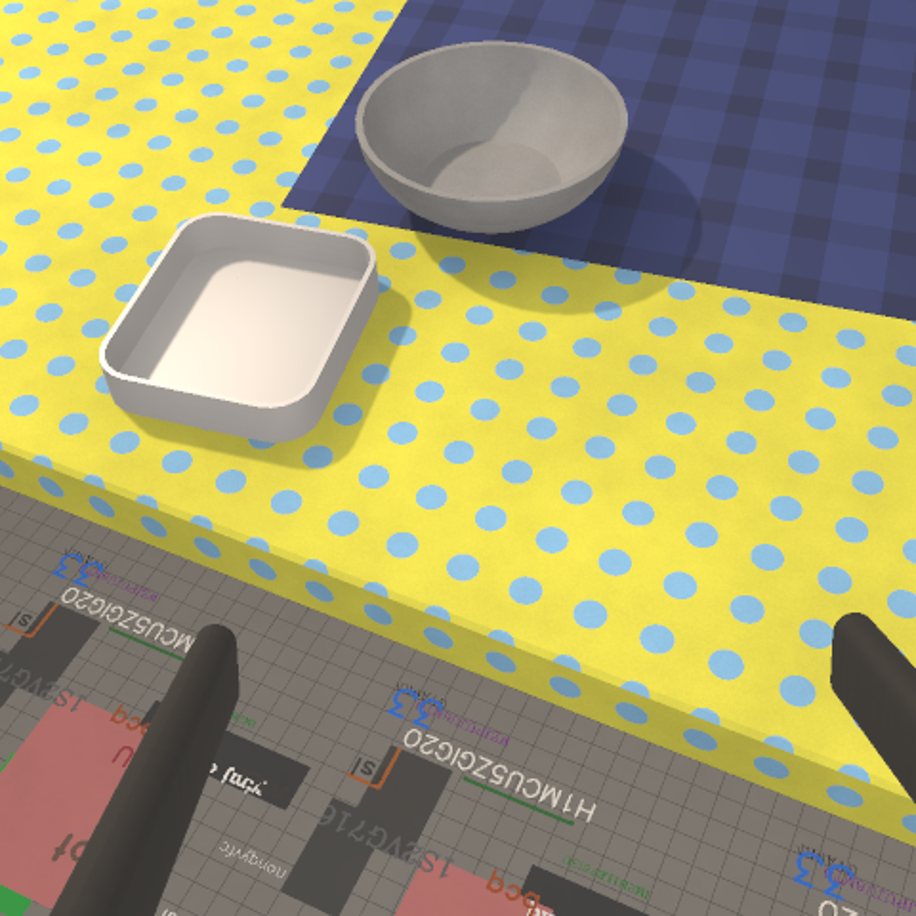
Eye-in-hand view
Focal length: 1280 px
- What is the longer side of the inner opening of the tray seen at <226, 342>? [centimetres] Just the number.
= 9.3
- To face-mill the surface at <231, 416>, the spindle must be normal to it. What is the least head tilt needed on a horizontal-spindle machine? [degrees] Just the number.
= 0
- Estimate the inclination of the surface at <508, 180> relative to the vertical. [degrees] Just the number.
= 90
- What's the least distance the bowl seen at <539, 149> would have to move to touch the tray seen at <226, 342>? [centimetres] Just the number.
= 2.3
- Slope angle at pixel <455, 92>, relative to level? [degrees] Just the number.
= 57
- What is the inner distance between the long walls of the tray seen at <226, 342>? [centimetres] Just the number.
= 8.0
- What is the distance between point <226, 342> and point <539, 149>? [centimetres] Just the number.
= 17.1
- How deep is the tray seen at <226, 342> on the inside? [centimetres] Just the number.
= 1.6
